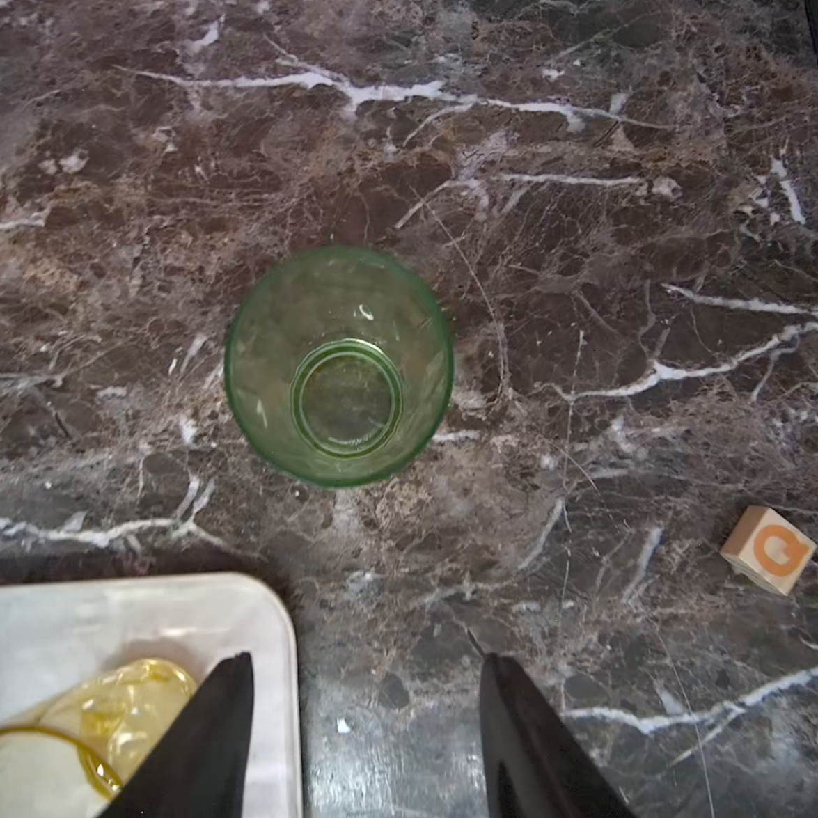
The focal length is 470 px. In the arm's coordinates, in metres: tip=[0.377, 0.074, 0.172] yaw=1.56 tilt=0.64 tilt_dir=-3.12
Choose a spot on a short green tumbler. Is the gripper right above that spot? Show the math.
Short green tumbler: pixel (337, 353)
Spot straight below the gripper: (363, 570)
Error right in the picture ~ -0.014 m
Error up in the picture ~ 0.110 m
Picture right, in the arm's axes = (cos(yaw), sin(yaw)) = (cos(1.56), sin(1.56)) = (0.011, 1.000)
Picture up, in the arm's axes = (-sin(yaw), cos(yaw)) = (-1.000, 0.011)
Move = error right * picture right + error up * picture up = -0.014 * (0.011, 1.000) + 0.110 * (-1.000, 0.011) = (-0.110, -0.013) m
Target = tip + move = (0.377, 0.074) + (-0.110, -0.013) = (0.267, 0.061) m
Distance to move = sqrt((-0.110)**2 + (-0.013)**2) = 0.111 m
Lined up (within 0.02 m)? 0.111 >= 0.02, so no
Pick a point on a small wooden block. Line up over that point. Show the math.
Small wooden block: pixel (765, 550)
Spot straight below the gripper: (363, 570)
Error right in the picture ~ 0.203 m
Error up in the picture ~ 0.011 m
Picture right, in the arm's axes = (cos(yaw), sin(yaw)) = (cos(1.56), sin(1.56)) = (0.011, 1.000)
Picture up, in the arm's axes = (-sin(yaw), cos(yaw)) = (-1.000, 0.011)
Move = error right * picture right + error up * picture up = 0.203 * (0.011, 1.000) + 0.011 * (-1.000, 0.011) = (-0.009, 0.203) m
Target = tip + move = (0.377, 0.074) + (-0.009, 0.203) = (0.368, 0.277) m
Distance to move = sqrt((-0.009)**2 + 0.203**2) = 0.203 m
Lined up before the move (within 0.02 m)? 0.203 >= 0.02, so no
